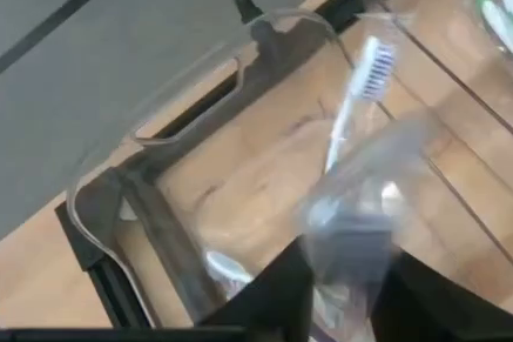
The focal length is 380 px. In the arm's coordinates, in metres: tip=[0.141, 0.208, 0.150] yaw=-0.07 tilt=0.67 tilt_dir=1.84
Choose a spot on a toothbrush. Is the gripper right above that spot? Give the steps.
Toothbrush: at (511, 22)
Spot straight below the gripper: (385, 274)
Gap right in the image ≈ 0.099 m
Gap up in the image ≈ 0.171 m
Image right, in the arm's axes = (cos(yaw), sin(yaw)) = (cos(-0.07), sin(-0.07)) = (0.998, -0.070)
Image up, in the arm's axes = (-sin(yaw), cos(yaw)) = (0.070, 0.998)
Move = gap right × image right + gap up × image up = 0.099 × (0.998, -0.070) + 0.171 × (0.070, 0.998) = (0.111, 0.164) m
Target = tip + move = (0.141, 0.208) + (0.111, 0.164) = (0.252, 0.372) m
Length of the move = √(0.111² + 0.164²) = 0.198 m
Lined up (within 0.02 m)? 0.198 ≥ 0.02, so no
